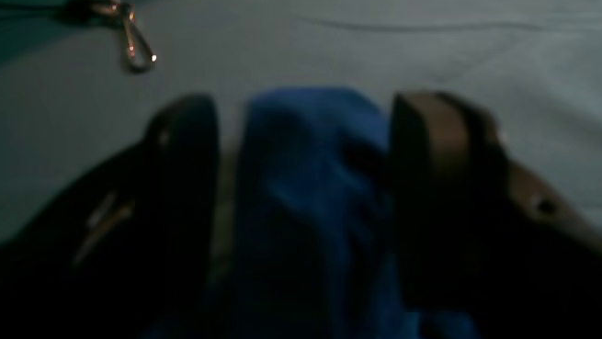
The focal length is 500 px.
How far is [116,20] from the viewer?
0.308 meters

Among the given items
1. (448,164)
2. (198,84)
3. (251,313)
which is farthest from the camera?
(198,84)

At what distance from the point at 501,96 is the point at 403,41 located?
6.9 cm

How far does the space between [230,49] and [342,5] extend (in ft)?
0.257

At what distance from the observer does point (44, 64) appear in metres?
0.295

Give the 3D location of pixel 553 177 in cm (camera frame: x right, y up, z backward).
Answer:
(14.2, -0.5, -27.4)

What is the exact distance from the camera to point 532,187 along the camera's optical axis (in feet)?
0.263

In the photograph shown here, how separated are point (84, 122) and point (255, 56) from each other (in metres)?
0.104

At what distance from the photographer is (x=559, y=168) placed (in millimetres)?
277

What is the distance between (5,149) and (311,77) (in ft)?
0.562

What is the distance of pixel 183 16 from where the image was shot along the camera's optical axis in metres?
0.313

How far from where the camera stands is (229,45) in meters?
0.305

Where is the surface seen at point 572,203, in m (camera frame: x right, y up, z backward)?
(0.149, -0.019, -0.268)

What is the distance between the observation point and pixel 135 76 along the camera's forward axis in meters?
0.293

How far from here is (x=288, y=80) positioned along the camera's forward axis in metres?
0.296

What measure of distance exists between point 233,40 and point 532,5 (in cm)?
19.9

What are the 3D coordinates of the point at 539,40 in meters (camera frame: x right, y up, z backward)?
(0.153, 0.083, -0.315)

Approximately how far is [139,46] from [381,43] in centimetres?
14.7

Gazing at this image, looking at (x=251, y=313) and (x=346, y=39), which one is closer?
(x=251, y=313)

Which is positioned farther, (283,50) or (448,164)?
(283,50)

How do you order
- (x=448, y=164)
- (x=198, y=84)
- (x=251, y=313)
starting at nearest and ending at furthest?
(x=448, y=164)
(x=251, y=313)
(x=198, y=84)

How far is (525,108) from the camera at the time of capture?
29.3 cm

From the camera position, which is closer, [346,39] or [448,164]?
[448,164]
